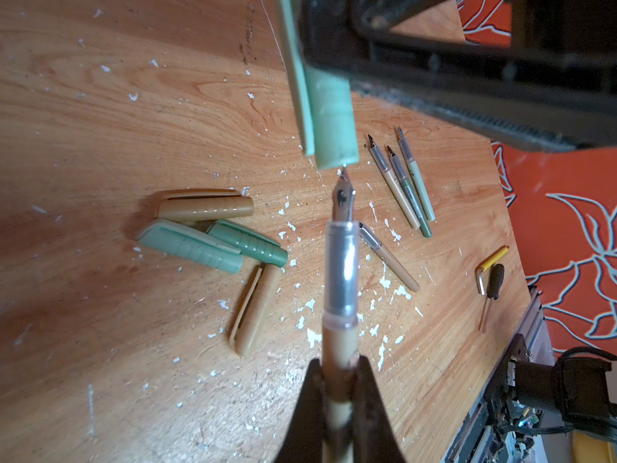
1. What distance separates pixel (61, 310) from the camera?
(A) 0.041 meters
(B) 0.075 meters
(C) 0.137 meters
C
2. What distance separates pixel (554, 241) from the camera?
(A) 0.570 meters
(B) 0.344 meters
A
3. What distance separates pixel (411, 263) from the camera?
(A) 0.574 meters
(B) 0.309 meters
B
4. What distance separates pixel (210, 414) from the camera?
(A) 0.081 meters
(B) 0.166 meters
B
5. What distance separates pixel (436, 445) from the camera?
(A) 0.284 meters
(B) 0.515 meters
A
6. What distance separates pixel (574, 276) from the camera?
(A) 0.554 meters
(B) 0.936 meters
A
